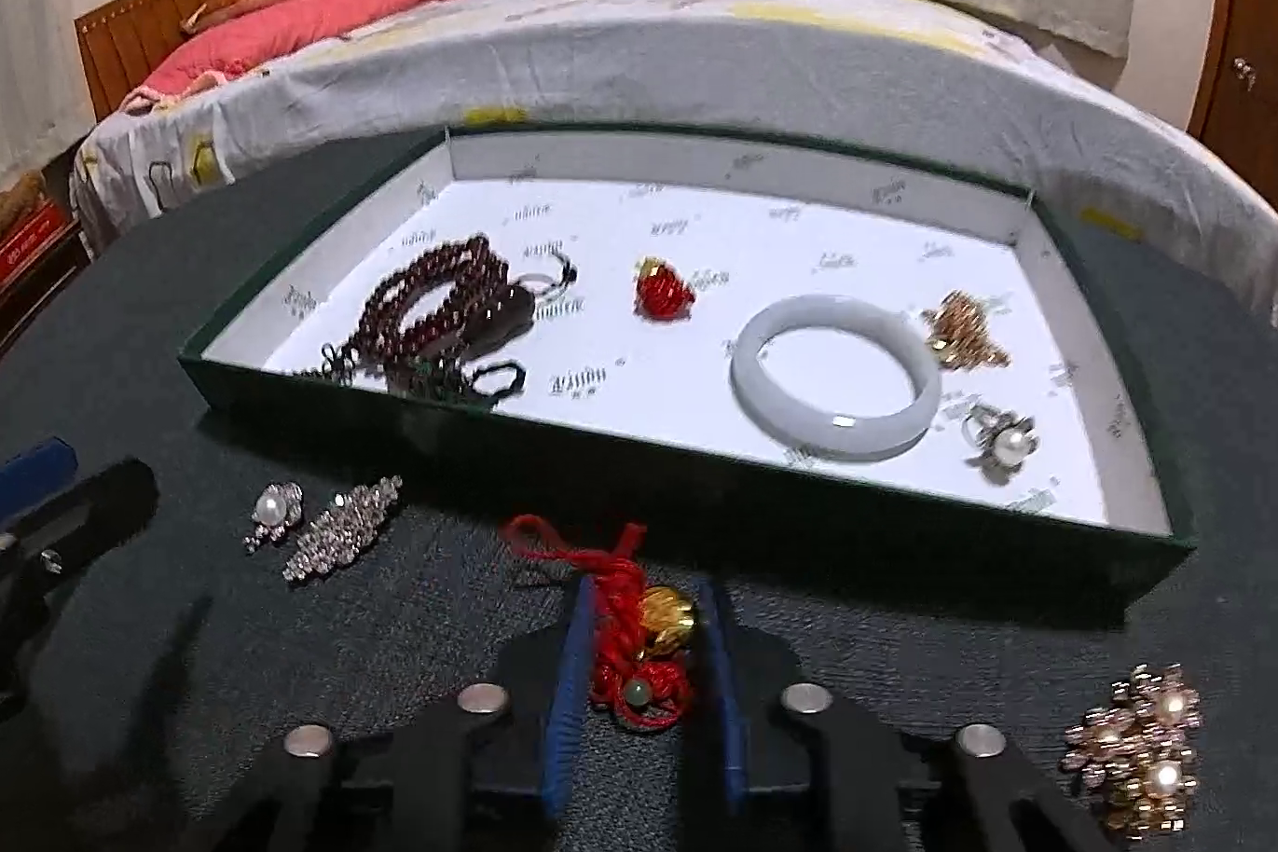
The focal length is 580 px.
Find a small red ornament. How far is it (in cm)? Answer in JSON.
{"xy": [665, 298], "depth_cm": 20.0}
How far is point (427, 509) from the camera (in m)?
0.155
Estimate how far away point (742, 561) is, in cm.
14.1
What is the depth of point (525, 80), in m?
0.449
